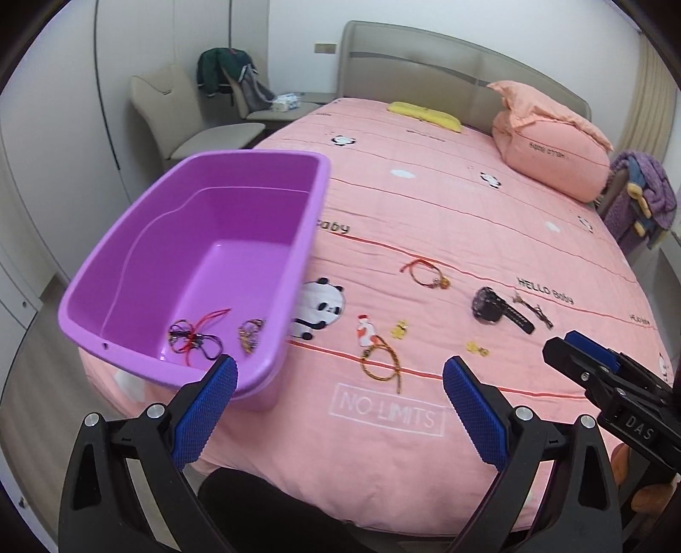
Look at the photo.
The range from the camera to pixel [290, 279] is 197 mm.
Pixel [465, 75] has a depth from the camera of 1149 mm.
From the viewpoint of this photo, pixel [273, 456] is 258 mm away.
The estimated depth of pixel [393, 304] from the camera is 419 mm.
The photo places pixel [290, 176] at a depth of 387 mm.
